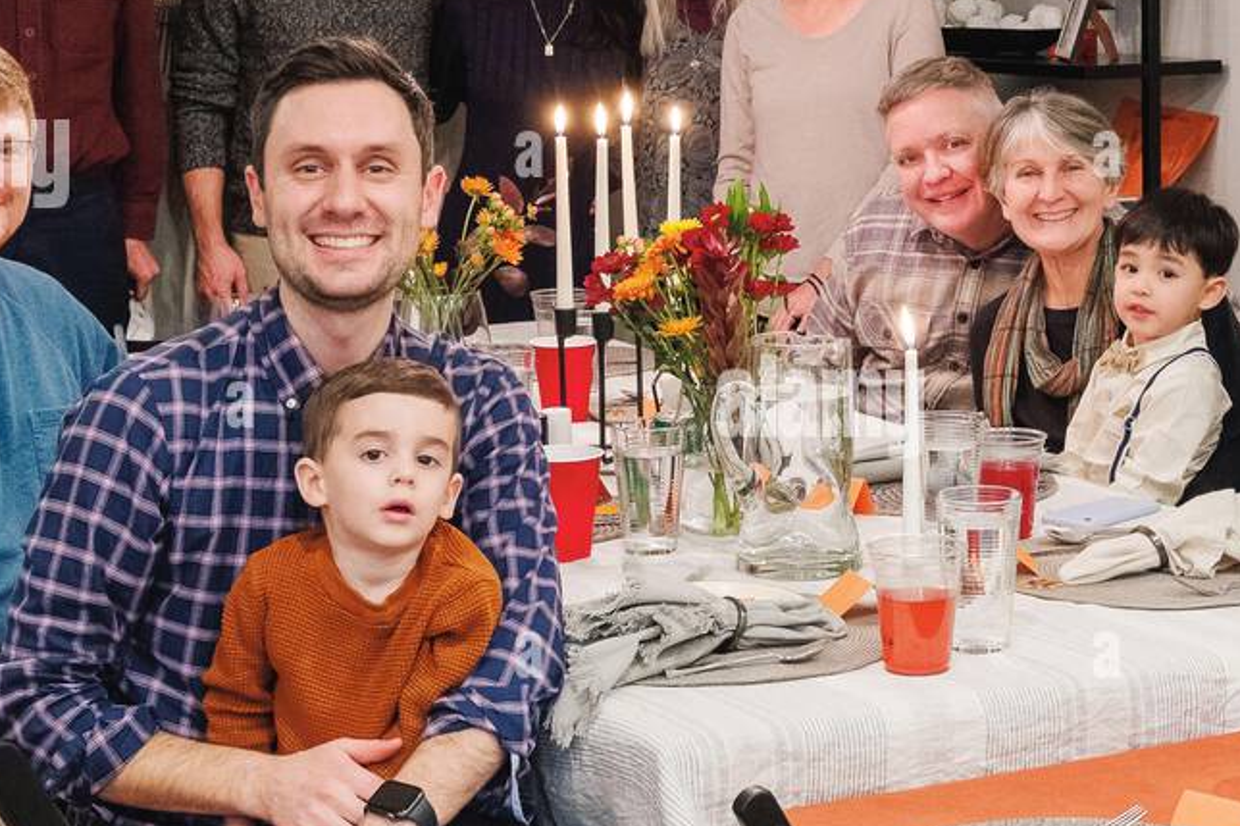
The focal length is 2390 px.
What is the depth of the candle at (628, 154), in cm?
295.8
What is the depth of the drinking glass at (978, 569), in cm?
228.5
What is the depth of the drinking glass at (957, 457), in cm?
266.0
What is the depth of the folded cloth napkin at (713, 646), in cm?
230.5
